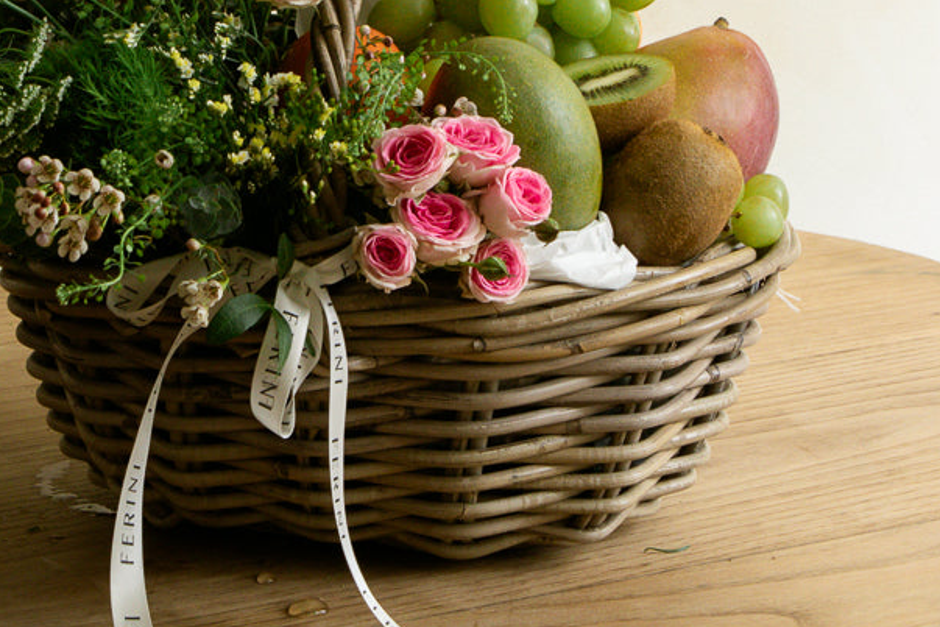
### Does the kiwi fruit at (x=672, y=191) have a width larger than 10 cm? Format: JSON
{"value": false}

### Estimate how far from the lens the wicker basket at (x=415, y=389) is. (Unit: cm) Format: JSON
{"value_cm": 110.6}

